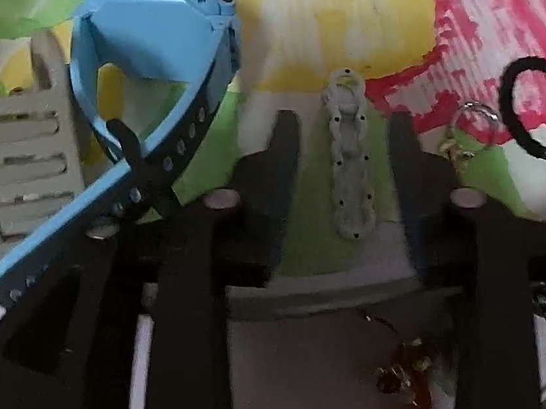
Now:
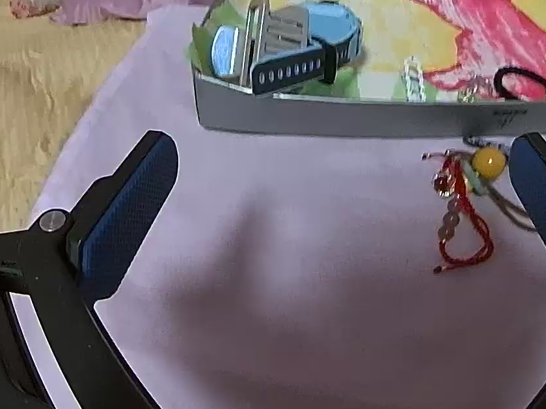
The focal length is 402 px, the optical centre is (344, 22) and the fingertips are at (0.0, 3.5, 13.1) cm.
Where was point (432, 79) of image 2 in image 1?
[387, 100]
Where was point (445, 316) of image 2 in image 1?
out of view
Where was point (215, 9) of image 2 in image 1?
out of view
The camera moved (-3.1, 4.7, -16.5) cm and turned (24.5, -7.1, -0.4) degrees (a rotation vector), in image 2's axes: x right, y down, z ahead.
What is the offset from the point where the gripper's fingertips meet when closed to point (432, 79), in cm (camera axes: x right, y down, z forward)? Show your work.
Match in image 1: (387, 100)
Lens distortion: small
Without the rotation = (387, 100) rotated by (-24.5, 7.1, 0.4) degrees = (452, 314)
Disparity in y = 314 − 79 = 235 px
Pixels from centre = 314 − 22 = 292 px
Depth = (focal length × move down − pixels from centre × move ahead) ÷ disparity = (402 × 4.7 − 292 × (-16.5)) ÷ 235 = (1889.4 − (-4818)) ÷ 235 = 6707.4 ÷ 235 = 28.5 cm
Right of the camera = (x − centre x) × depth ÷ focal length = (432 − 344) × 28.5 ÷ 402 = 6.2 cm
Down from the camera = (y − centre y) × depth ÷ focal length = (79 − 22) × 28.5 ÷ 402 = 4.0 cm
From the fingertips = (right, down, depth) − fingertips = (6.2, 4.0, 28.5) − (0.0, 3.5, 13.1) = (6.2, 0.5, 15.4) cm
Would closing now pinch that exact spot? no
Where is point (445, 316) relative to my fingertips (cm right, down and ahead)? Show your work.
Match in image 1: out of view, so can't triangulate
Estimated depth ≈ 13.0 cm
Right of the camera ≈ 4.2 cm
Down from the camera ≈ 12.3 cm
From the fingertips = (right, down, depth) − fingertips = (4.2, 12.3, 13.0) − (0.0, 3.5, 13.1) = (4.2, 8.8, -0.1) cm
Would closing now pinch that exact spot? no
